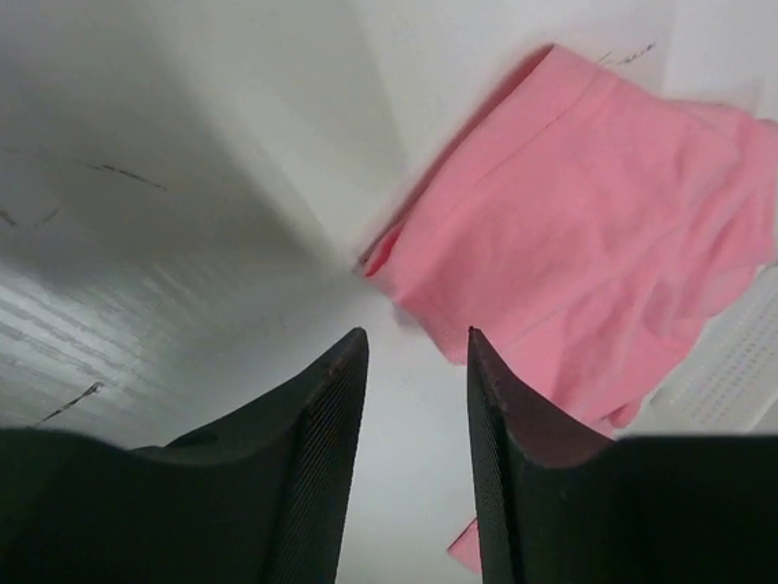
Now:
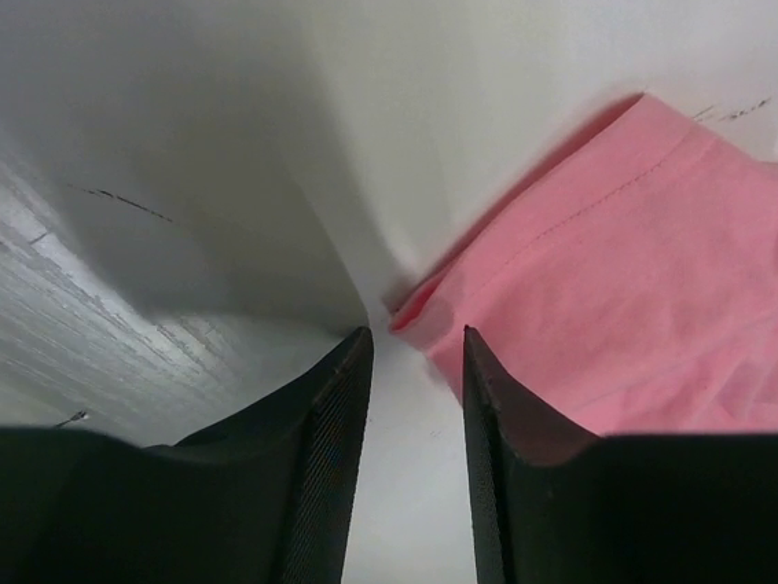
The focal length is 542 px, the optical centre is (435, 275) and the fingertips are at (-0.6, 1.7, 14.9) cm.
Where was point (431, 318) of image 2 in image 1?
[397, 263]
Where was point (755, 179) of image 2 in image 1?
[653, 110]
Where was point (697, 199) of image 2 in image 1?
[609, 133]
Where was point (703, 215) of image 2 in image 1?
[615, 145]
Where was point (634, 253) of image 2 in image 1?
[562, 185]
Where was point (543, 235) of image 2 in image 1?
[485, 176]
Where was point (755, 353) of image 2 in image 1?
[668, 272]
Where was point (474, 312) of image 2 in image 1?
[434, 255]
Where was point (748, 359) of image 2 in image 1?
[663, 278]
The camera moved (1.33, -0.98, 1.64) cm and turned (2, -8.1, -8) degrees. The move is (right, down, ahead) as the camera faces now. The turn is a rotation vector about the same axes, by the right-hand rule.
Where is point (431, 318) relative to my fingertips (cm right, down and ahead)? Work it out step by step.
Same point in image 1: (397, 263)
Lens distortion: small
With the camera's turn undone = (397, 263) rotated by (-2, 8.1, 8) degrees = (474, 282)
Parallax in x = 474 - 431 = 43 px
Pixels from centre = 474 - 435 = 39 px
Depth = (focal length * move right - pixels from centre * move ahead) / parallax = (542 * 1.33 - 39 * 1.64) / 43 = (720.86 - 63.96) / 43 = 656.9 / 43 = 15.3 cm
Right of the camera = (x - centre x) * depth / focal length = (431 - 435) * 15.3 / 542 = -0.1 cm
Down from the camera = (y - centre y) * depth / focal length = (318 - 275) * 15.3 / 542 = 1.2 cm
From the fingertips = (right, down, depth) - fingertips = (-0.1, 1.2, 15.3) - (-0.6, 1.7, 14.9) = (0.5, -0.5, 0.4) cm
Between the fingers? maybe
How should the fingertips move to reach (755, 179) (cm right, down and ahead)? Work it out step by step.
Same point in image 1: (653, 110)
Lens distortion: small
With the camera's turn undone = (653, 110) rotated by (-2, 8.1, 8) degrees = (767, 158)
Parallax in y = 158 - 179 = -21 px
Pixels from centre = 158 - 275 = -117 px
Depth = (focal length * move down - pixels from centre * move ahead) / parallax = (542 * (-0.98) - (-117) * 1.64) / (-21) = (-531.16 - (-191.88)) / (-21) = -339.28 / (-21) = 16.2 cm
Right of the camera = (x - centre x) * depth / focal length = (755 - 435) * 16.2 / 542 = 9.6 cm
Down from the camera = (y - centre y) * depth / focal length = (179 - 275) * 16.2 / 542 = -2.9 cm
From the fingertips = (right, down, depth) - fingertips = (9.6, -2.9, 16.2) - (-0.6, 1.7, 14.9) = (10.2, -4.6, 1.3) cm
Between the fingers? no
